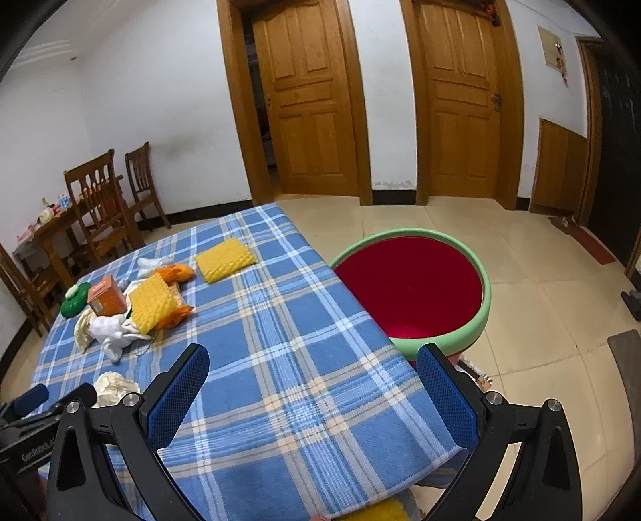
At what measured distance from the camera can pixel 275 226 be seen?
1.427 feet

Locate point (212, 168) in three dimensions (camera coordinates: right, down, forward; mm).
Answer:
(-874, -903, 1844)

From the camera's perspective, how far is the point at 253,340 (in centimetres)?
22.8

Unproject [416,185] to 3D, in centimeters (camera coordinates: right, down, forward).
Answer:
(77.7, -68.4, 171.2)

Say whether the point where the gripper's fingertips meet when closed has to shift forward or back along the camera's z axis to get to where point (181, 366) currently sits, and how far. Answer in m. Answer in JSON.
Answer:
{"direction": "back", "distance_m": 0.044}

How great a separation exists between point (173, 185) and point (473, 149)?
2.731 meters

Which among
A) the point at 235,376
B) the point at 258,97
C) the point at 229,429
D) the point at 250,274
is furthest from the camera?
the point at 258,97

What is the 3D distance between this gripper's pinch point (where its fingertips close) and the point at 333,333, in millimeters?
96

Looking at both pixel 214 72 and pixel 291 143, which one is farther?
pixel 291 143

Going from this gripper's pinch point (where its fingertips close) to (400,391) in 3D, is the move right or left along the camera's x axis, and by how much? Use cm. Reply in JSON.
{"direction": "right", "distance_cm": 6.3}

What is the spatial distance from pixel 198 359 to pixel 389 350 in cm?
15.3

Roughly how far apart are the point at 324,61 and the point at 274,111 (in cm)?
65.1

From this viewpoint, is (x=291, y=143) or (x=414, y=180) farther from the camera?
(x=291, y=143)

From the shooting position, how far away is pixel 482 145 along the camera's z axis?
5.111ft

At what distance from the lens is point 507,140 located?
4.517 feet

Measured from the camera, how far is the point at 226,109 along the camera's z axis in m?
1.518

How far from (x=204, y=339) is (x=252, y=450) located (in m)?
0.132

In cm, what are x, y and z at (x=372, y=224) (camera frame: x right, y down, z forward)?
(38.0, -33.4, 160.3)

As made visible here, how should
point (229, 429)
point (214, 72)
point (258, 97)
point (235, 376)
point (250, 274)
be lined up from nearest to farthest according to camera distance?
point (229, 429) < point (235, 376) < point (250, 274) < point (214, 72) < point (258, 97)

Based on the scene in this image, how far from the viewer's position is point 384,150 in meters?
1.585

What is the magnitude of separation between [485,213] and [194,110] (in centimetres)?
249.3

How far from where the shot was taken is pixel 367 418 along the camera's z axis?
0.499ft

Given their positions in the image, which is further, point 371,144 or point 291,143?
point 291,143

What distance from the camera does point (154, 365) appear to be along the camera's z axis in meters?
0.211

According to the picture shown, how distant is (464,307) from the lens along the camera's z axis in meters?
0.343

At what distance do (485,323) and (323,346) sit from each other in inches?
7.61

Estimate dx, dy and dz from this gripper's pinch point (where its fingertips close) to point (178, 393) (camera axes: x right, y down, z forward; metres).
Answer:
(-0.054, 0.009, -0.052)
